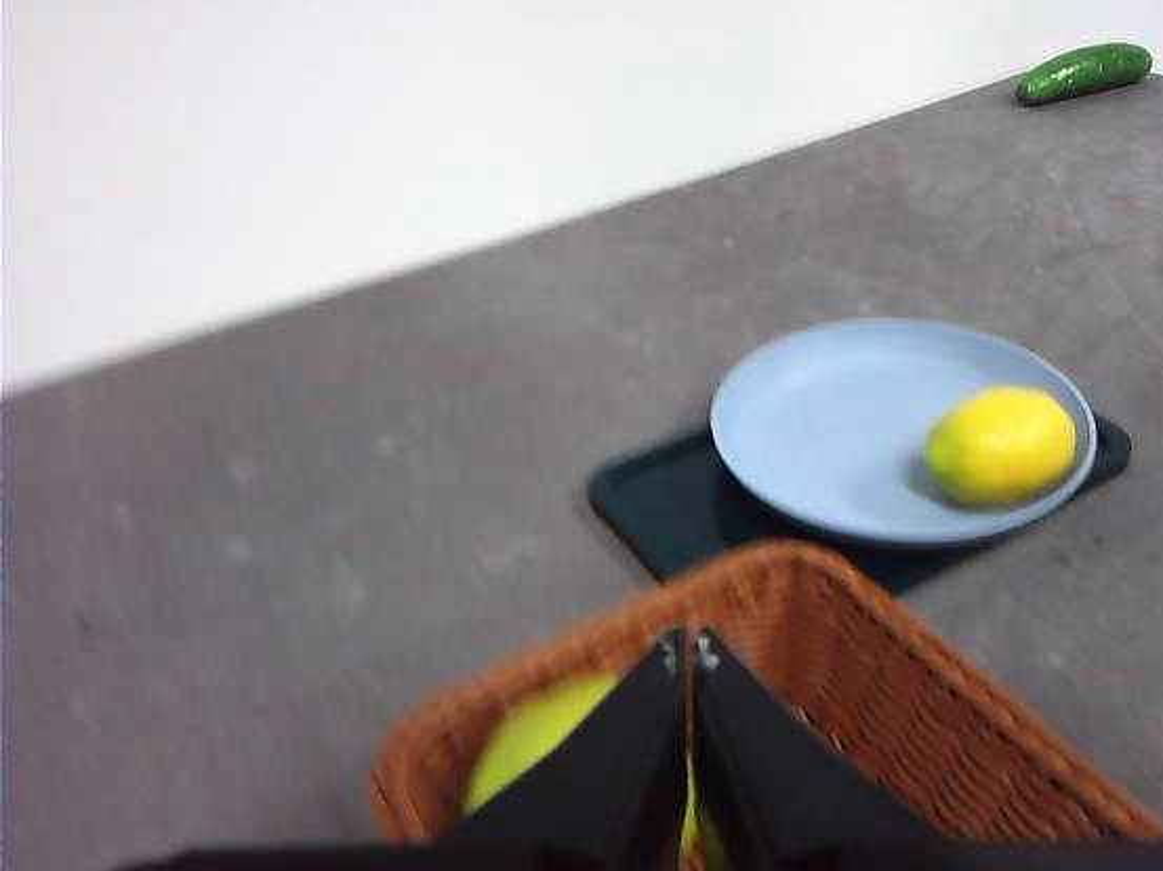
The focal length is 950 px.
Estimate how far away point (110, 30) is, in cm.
56.1
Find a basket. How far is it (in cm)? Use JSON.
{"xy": [928, 701], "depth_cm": 34.5}
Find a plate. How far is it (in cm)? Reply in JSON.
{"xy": [833, 415], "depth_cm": 56.5}
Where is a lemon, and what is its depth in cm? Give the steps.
Position in the image: (1004, 447)
Edge pixels: (941, 488), (1064, 406)
Size in the image = √((1064 - 941)² + (488 - 406)²) = 148 px
Physical size ≈ 7.3 cm
Distance = focal length · physical size / size in the image = 950 · 7.3 / 148 = 46.9 cm
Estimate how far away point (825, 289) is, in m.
0.697
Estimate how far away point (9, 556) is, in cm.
50.8
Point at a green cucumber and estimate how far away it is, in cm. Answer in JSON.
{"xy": [1084, 72], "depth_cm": 96.6}
